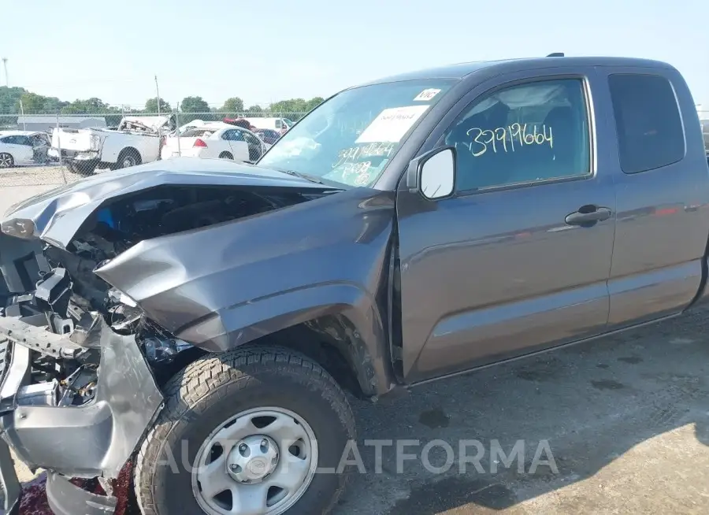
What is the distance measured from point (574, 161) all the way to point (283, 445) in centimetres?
204

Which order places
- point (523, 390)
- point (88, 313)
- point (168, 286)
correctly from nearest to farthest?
1. point (168, 286)
2. point (88, 313)
3. point (523, 390)

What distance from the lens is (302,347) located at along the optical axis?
2670 millimetres

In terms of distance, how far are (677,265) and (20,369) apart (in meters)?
3.48

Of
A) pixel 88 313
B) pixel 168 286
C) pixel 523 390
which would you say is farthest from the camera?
pixel 523 390

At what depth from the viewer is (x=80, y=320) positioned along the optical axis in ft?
8.49

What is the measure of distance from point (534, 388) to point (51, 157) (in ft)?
60.7

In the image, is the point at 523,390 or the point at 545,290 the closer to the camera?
the point at 545,290

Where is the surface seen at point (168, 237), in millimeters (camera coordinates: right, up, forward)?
(-699, 75, 2133)

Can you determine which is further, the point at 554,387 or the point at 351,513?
the point at 554,387

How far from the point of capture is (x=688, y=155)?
335 centimetres

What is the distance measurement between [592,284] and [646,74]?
4.29 ft

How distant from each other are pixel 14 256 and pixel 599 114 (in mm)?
3244

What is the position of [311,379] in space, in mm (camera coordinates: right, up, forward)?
(-176, -501, 2324)

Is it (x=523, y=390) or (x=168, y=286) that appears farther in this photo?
(x=523, y=390)

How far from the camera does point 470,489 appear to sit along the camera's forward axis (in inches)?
110

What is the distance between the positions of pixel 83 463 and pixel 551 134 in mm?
2636

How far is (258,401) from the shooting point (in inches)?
87.7

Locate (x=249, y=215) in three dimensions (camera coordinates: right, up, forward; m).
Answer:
(-0.45, 0.18, 2.43)

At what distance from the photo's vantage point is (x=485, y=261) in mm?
2662

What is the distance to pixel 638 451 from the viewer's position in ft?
10.1

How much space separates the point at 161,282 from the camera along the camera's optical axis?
206cm

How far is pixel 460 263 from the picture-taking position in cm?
260
